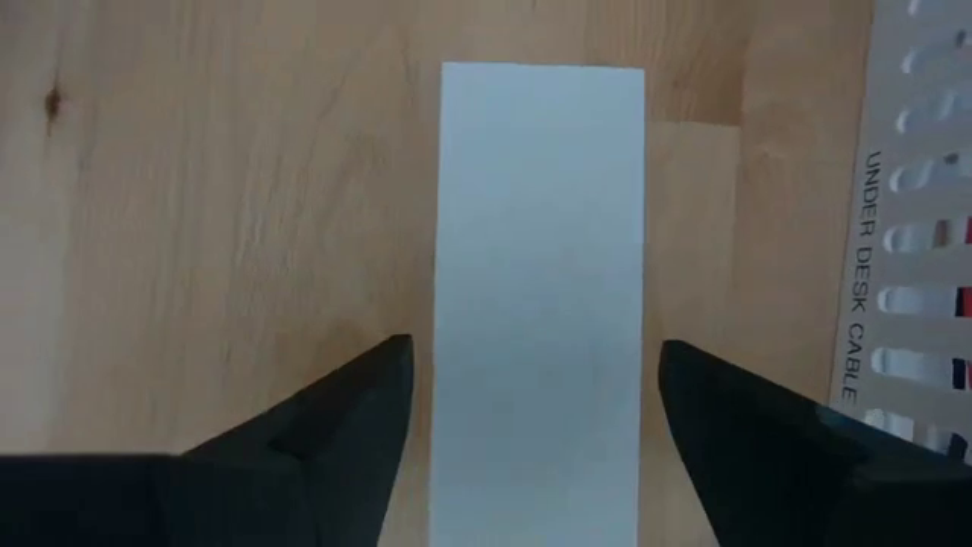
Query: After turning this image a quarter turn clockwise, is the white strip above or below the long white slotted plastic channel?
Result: above
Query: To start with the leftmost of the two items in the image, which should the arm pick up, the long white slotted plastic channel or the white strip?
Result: the white strip
